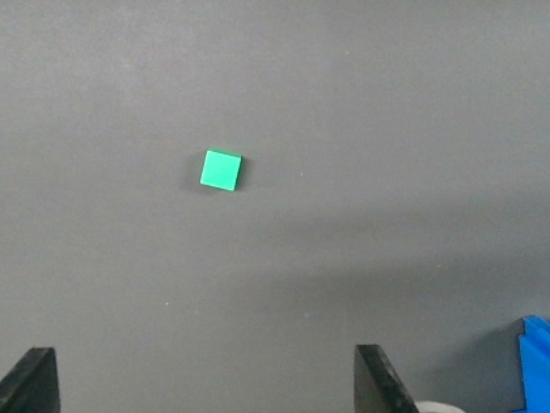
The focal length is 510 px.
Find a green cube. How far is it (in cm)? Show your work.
Position in the image: (219, 172)
Endpoints: (216, 188), (224, 152)
Span in pixels = sqrt((224 - 216)**2 + (188 - 152)**2) = 37 px
True span ~ 3.9 cm
Depth = focal length * true span / span in pixels = 510 * 3.9 / 37 = 53.8 cm
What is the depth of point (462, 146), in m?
0.549
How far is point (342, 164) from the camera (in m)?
0.553
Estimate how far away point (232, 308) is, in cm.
57.7
